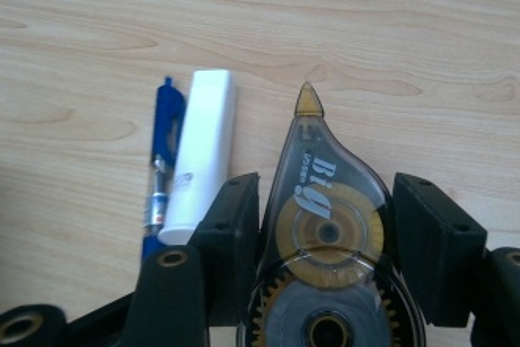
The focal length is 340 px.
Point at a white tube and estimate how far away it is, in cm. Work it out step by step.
Location: (205, 146)
Edges: (178, 153), (229, 164)
Size in pixels = sqrt((229 - 178)^2 + (164 - 153)^2) = 52 px
True size: about 2.3 cm
Distance = focal length * true size / size in pixels = 340 * 2.3 / 52 = 15.0 cm
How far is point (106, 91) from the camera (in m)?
0.20
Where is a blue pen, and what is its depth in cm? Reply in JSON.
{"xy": [170, 102], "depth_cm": 17.9}
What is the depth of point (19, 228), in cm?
16.4
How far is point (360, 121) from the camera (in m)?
0.18
